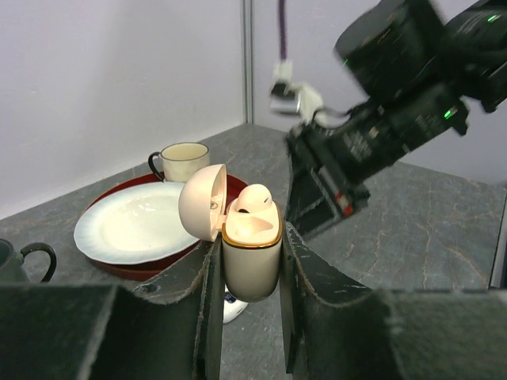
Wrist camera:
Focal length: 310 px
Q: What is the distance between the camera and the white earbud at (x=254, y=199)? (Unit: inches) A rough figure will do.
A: About 5 inches
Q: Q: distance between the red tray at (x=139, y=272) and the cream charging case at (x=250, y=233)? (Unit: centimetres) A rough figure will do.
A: About 34 centimetres
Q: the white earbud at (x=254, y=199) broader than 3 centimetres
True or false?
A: False
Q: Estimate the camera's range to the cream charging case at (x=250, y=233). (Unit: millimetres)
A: About 111 millimetres
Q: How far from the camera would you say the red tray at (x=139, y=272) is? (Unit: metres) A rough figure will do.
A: About 0.41 metres
